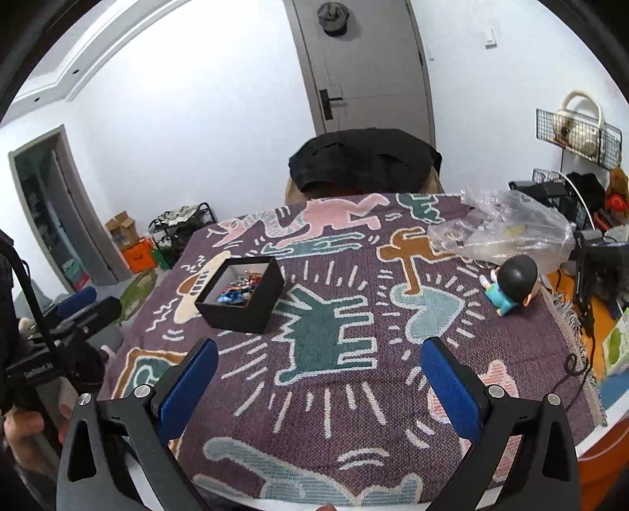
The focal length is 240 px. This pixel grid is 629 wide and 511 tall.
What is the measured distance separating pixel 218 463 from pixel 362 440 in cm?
16.4

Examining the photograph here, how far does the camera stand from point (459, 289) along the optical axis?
0.324 m

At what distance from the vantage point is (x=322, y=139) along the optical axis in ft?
2.469

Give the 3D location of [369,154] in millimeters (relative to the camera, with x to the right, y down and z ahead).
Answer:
(162, -367, 692)

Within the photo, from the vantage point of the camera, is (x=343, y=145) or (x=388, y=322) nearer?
(x=388, y=322)

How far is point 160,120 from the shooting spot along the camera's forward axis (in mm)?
1382

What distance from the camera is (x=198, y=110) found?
4.520 feet

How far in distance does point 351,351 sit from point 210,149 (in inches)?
74.49

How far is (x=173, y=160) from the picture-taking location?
1.623m

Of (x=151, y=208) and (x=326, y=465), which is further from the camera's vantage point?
(x=151, y=208)

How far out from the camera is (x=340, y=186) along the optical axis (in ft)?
2.429

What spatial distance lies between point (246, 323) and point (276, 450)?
18.0cm

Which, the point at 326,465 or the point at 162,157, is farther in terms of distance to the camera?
the point at 162,157

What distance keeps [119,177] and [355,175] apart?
93.52 inches

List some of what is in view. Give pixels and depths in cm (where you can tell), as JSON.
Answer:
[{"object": "jewelry", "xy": [237, 291], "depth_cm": 34.1}, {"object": "crumpled clear plastic bag", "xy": [507, 232]}]

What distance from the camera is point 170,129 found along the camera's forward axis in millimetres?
1447

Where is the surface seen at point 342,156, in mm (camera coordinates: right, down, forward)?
(76, -363, 709)

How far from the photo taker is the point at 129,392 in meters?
0.274
